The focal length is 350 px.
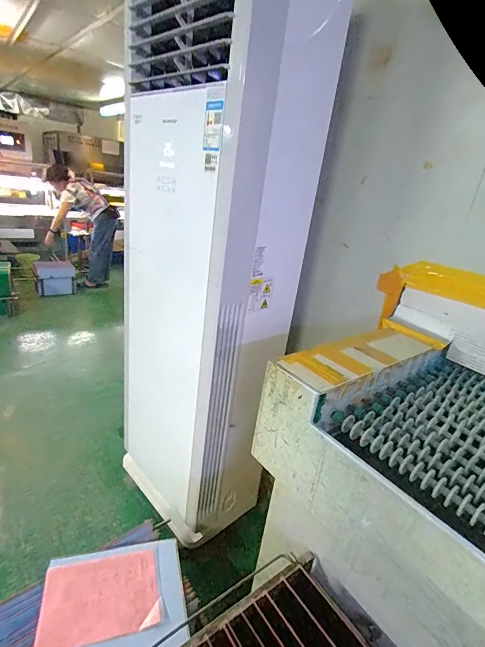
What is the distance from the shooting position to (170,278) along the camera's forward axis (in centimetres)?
158.1

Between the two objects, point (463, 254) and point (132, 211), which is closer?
point (463, 254)

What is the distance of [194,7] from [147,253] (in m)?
0.828

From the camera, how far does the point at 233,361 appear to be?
1.239 meters

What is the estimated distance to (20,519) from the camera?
5.384 feet

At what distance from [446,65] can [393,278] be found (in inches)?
24.99

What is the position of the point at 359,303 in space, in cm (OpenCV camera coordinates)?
(43.9, -7.8, 134.8)

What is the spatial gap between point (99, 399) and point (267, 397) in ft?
7.179

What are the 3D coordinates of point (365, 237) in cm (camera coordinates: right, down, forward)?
(45.3, -31.7, 131.5)

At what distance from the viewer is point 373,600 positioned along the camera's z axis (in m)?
0.689

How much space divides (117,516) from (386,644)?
1.382 metres

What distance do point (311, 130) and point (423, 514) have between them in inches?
42.76

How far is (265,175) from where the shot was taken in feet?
3.354

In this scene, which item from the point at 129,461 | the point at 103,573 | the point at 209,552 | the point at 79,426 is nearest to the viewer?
the point at 103,573

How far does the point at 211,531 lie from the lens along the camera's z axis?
160.2 cm

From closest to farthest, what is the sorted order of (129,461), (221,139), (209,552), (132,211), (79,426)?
1. (221,139)
2. (132,211)
3. (209,552)
4. (129,461)
5. (79,426)

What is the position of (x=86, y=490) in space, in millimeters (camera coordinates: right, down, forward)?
(-827, 881, 1839)

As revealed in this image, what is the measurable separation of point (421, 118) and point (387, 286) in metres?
0.527

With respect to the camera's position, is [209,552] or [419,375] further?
[209,552]

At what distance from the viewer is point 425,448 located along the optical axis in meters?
0.730

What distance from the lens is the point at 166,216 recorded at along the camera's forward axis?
132.2cm

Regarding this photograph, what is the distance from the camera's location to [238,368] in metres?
1.268

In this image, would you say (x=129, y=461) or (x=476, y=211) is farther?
(x=129, y=461)
